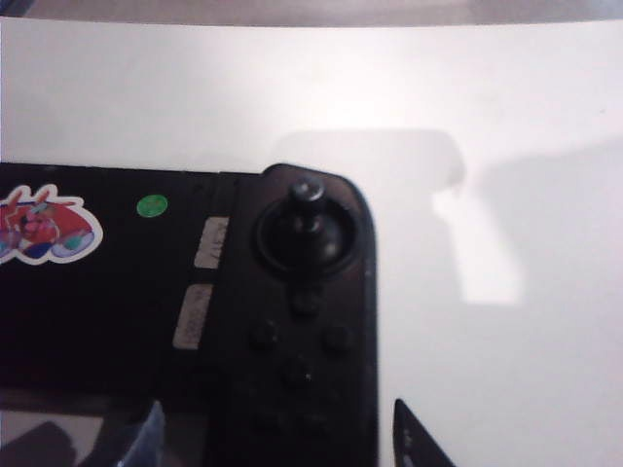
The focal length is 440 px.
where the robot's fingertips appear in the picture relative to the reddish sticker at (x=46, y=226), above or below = below
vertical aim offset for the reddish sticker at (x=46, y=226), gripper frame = up: 0.9 cm
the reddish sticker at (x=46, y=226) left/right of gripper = left
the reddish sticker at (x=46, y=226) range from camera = 14.2 cm
